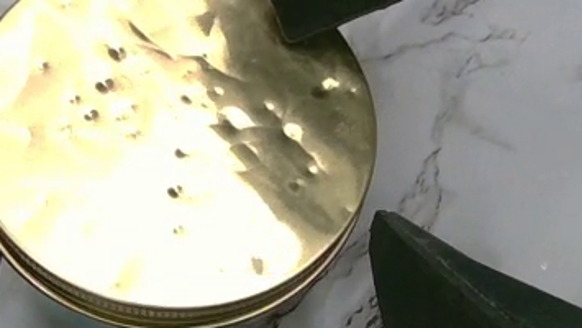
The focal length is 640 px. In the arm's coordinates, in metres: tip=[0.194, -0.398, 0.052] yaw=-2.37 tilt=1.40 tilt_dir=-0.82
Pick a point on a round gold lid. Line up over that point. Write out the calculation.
Round gold lid: at (168, 158)
Where the gripper would land: (193, 229)
Error right in the image ≈ -0.006 m
Error up in the image ≈ 0.001 m
Image right, in the arm's axes = (cos(yaw), sin(yaw)) = (cos(-2.37), sin(-2.37)) = (-0.717, -0.697)
Image up, in the arm's axes = (-sin(yaw), cos(yaw)) = (0.697, -0.717)
Move = error right × image right + error up × image up = -0.006 × (-0.717, -0.697) + 0.001 × (0.697, -0.717) = (0.005, 0.003) m
Goal = tip + move = (0.194, -0.398) + (0.005, 0.003) = (0.199, -0.395) m
Length of the move = √(0.005² + 0.003²) = 0.006 m
Lined up to begin with (within 0.02 m)? 0.006 < 0.02, so yes
